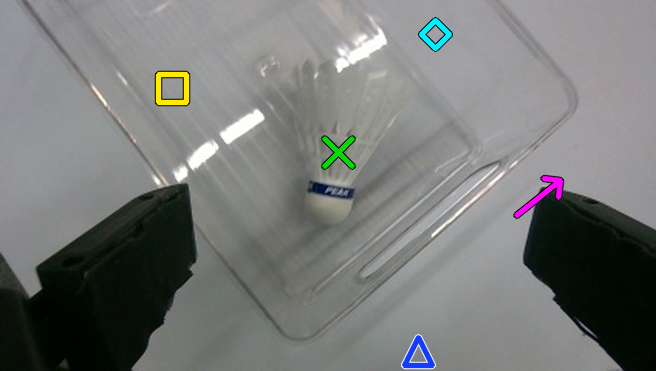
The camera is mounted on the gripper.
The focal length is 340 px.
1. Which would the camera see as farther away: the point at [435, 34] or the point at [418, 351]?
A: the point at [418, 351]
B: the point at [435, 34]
B
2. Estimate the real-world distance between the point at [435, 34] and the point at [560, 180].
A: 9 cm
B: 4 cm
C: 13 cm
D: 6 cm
C
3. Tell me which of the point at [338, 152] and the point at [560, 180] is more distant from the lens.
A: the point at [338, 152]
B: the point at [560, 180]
B
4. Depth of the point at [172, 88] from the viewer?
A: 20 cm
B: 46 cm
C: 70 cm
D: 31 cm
A
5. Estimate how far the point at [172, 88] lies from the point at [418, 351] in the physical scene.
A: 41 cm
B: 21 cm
B
